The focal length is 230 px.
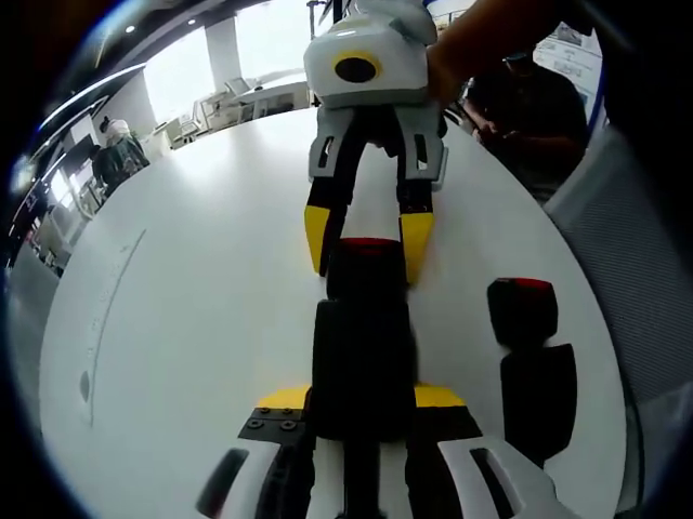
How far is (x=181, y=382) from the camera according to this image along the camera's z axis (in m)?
0.12

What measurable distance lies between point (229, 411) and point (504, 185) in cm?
37.9

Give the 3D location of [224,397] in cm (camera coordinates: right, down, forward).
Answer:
(-8.8, 8.1, 11.8)

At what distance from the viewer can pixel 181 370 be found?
12.5cm

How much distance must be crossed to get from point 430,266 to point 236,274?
16.0 cm

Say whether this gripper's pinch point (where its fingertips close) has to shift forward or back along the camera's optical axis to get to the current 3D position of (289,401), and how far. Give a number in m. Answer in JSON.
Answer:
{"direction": "back", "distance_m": 0.029}

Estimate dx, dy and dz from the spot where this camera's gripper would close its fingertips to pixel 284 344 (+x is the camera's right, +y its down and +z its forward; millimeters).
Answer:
(-51, -13, 26)

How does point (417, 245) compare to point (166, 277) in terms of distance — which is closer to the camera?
point (417, 245)

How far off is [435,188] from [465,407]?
13.2 centimetres

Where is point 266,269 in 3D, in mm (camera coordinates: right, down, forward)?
(-73, -5, 177)

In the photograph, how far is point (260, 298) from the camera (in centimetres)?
16.2

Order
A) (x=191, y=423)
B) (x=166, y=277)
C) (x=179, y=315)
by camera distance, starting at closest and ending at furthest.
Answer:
(x=191, y=423) → (x=179, y=315) → (x=166, y=277)

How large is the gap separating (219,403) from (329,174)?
17.8 centimetres

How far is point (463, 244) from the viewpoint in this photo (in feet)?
0.61

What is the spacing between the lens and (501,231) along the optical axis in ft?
0.65

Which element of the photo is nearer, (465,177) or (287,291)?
(287,291)

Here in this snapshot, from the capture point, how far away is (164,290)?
0.17 metres

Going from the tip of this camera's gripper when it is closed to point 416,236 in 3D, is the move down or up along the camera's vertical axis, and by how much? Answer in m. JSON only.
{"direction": "up", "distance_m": 0.084}

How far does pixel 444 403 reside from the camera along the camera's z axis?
0.271 ft

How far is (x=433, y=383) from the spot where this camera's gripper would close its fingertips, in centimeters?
4.5

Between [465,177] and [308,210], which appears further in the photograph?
[465,177]

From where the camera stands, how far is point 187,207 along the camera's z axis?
0.813ft

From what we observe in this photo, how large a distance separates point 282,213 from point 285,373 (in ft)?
0.51

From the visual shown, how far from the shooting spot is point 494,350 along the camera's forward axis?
132 mm

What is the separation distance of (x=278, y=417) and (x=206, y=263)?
172 mm

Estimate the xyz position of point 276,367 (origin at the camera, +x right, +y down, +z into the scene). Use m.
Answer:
(-0.051, 0.059, 0.132)

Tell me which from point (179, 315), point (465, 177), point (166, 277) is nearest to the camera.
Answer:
point (179, 315)
